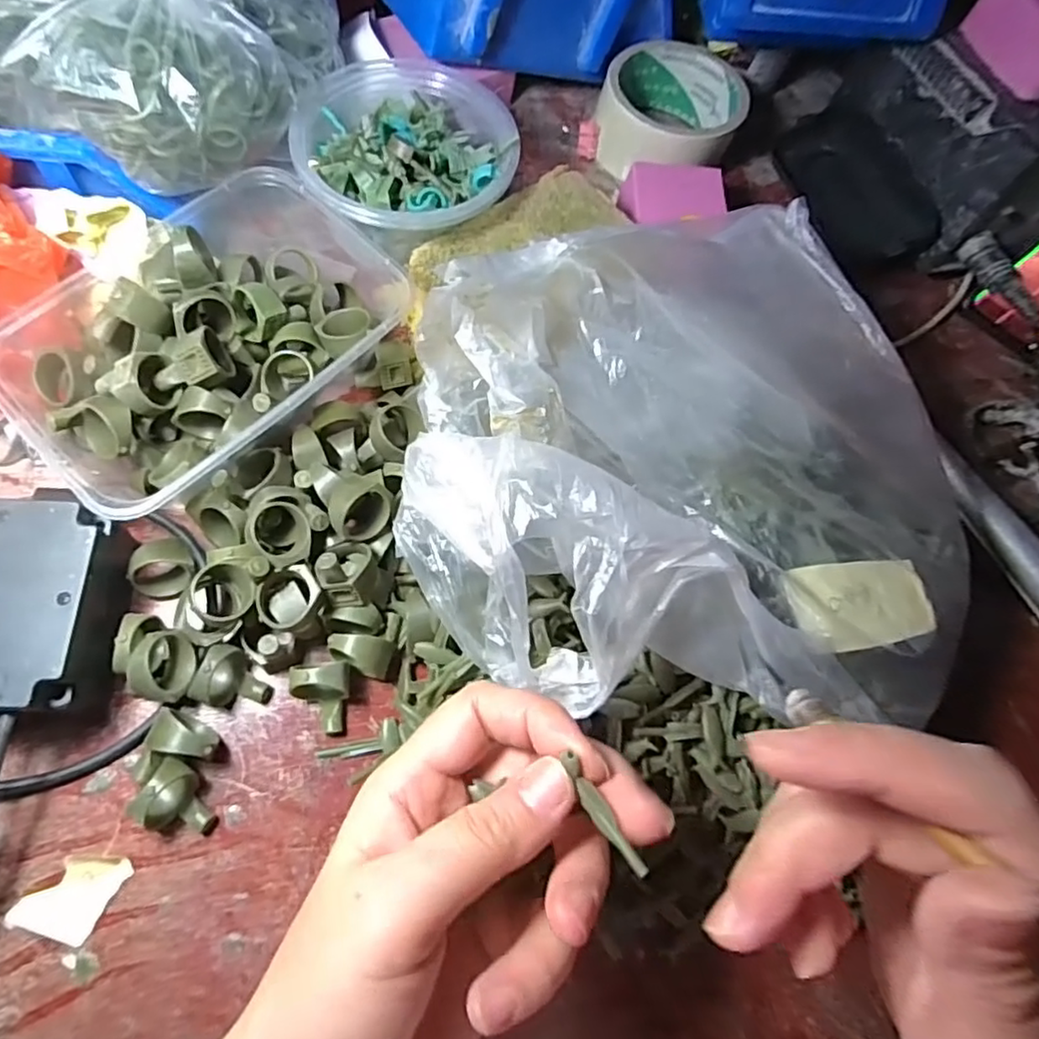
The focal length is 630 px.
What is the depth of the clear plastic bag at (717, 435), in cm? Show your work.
Opposite edges: (395, 520), (961, 516)
Physical size ≈ 23.5 cm
Apparent size = √((961 - 395)² + (520 - 516)²) = 566 px
Depth = focal length · physical size / apparent size = 630 · 23.5 / 566 = 26.2 cm
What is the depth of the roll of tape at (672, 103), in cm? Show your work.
Opposite edges: (594, 111), (749, 111)
Physical size ≈ 9.9 cm
Apparent size = 749 - 594 = 155 px
Depth = focal length · physical size / apparent size = 630 · 9.9 / 155 = 40.2 cm
